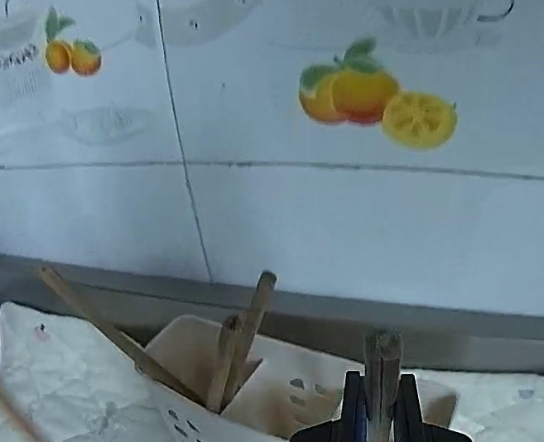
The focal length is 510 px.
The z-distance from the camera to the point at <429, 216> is 32.5 centimetres.
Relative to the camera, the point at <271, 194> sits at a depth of 36.6 centimetres.
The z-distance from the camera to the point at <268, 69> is 32.0 centimetres.
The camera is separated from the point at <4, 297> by 56.6 centimetres.
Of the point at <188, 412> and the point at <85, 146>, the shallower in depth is the point at <188, 412>.
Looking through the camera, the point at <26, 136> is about 44.1 centimetres away.
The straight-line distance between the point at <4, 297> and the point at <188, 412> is 39.8 centimetres.
